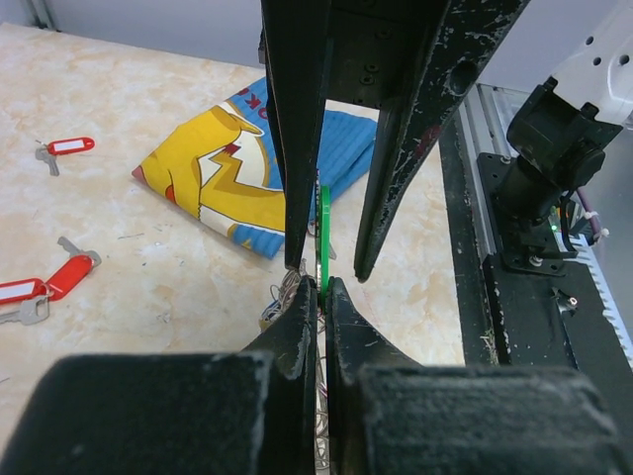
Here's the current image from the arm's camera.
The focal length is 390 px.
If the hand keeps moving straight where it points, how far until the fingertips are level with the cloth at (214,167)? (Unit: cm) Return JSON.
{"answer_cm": 24.8}

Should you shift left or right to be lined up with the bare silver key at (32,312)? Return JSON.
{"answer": "left"}

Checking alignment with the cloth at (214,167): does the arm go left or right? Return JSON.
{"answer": "left"}

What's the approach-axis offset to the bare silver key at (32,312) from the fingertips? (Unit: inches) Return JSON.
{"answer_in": 2.9}

